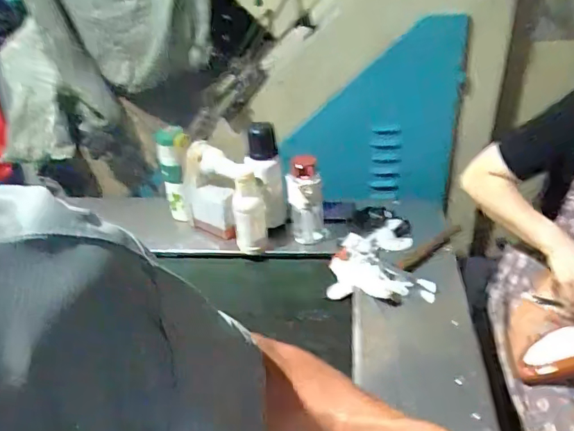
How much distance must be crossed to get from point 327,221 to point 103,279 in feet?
3.23

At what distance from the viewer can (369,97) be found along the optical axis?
126.4 cm

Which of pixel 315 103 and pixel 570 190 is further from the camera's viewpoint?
pixel 315 103

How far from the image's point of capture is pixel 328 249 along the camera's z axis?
1067 mm

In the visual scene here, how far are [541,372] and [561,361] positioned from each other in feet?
0.14

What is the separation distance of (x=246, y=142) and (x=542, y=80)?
854mm

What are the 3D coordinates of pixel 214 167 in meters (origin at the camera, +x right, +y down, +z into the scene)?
(-0.155, -0.103, 1.066)

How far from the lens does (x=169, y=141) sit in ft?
3.54

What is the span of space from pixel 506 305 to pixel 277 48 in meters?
0.89

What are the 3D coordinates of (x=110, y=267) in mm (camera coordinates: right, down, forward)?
(-76, 23, 215)

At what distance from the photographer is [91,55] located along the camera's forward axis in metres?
1.37

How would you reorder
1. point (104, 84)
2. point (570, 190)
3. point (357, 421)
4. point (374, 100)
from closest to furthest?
point (357, 421), point (570, 190), point (374, 100), point (104, 84)

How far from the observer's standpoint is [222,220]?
112.5 cm

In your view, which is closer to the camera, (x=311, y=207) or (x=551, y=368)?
(x=551, y=368)

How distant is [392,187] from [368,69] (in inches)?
12.91

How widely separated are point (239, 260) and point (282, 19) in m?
0.64

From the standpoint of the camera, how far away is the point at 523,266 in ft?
3.45

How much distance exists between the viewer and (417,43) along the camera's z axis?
3.814 feet

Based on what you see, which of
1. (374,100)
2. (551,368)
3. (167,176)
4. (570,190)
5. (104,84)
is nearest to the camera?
(551,368)

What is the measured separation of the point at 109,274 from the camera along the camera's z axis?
21.6 centimetres

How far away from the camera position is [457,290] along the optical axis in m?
0.96

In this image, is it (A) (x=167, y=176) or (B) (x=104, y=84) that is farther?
(B) (x=104, y=84)

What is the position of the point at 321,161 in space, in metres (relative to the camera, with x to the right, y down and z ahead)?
(0.104, -0.161, 1.484)
